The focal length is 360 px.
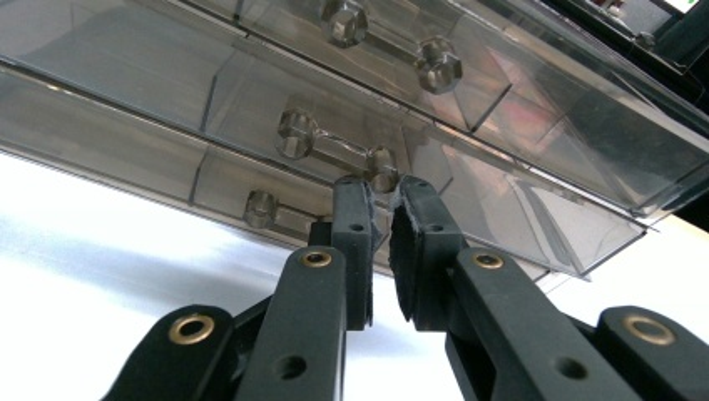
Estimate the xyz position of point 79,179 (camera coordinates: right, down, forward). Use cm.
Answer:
(-9.0, -0.7, 11.8)

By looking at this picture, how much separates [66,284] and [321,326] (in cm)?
8.5

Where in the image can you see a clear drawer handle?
(335,146)

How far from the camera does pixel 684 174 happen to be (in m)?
0.116

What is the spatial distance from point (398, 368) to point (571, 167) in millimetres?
85

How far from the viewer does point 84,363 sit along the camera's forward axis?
8.8cm

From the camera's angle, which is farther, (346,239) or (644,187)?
(644,187)

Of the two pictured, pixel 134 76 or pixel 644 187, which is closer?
pixel 134 76

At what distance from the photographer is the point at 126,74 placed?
8.3 centimetres

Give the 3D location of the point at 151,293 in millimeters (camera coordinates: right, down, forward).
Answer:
(-59, 27, 106)

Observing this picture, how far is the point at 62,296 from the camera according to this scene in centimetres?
9.5

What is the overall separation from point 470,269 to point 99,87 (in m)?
0.093

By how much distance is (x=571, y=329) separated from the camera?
0.054 meters

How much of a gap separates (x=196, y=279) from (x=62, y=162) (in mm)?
57

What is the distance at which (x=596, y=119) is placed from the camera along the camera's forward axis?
0.102 meters

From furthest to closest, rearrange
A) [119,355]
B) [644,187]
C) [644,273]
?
[644,273], [644,187], [119,355]

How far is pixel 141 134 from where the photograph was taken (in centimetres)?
10.7

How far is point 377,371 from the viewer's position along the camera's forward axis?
0.121 m
